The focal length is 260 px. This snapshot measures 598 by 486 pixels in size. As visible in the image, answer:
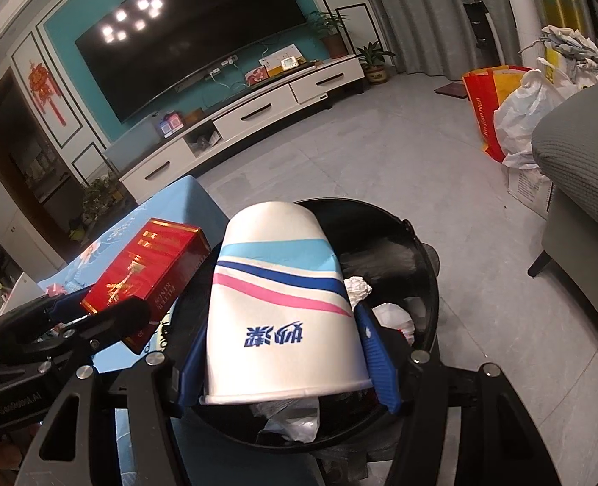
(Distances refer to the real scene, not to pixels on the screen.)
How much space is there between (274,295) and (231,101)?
1881 millimetres

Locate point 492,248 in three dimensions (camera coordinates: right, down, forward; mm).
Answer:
(525, 17, 564)

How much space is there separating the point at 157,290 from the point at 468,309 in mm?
611

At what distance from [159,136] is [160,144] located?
80 millimetres

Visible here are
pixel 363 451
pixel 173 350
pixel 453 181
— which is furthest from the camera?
pixel 453 181

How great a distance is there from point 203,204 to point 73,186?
373.8 cm

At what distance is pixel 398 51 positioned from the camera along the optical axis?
1779 millimetres

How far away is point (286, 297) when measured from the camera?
95 millimetres

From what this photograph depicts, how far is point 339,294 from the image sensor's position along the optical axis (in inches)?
3.95

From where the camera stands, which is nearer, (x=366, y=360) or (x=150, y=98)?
(x=366, y=360)

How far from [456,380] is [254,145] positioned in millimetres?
1922

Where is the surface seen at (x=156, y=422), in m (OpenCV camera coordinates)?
(-0.035, 0.045, 0.046)

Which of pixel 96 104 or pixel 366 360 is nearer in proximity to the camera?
pixel 366 360

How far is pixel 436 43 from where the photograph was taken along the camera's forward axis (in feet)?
4.51

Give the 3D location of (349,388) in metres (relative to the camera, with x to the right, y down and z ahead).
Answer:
(0.017, 0.048, 0.075)

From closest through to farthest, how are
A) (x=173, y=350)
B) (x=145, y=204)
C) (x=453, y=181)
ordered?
1. (x=173, y=350)
2. (x=145, y=204)
3. (x=453, y=181)

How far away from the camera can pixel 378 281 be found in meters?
0.28

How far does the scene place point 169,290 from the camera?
0.14 meters

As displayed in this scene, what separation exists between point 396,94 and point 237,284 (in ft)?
6.48

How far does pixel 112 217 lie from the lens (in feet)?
5.08

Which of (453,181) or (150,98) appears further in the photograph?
(150,98)

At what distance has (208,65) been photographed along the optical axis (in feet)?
5.06

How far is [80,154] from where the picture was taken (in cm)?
156.3
